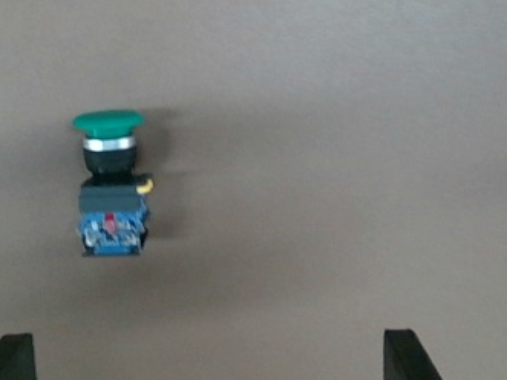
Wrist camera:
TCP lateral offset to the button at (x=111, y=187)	left: 6.3 centimetres
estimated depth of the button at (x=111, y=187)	32.6 centimetres
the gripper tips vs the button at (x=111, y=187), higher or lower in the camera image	lower
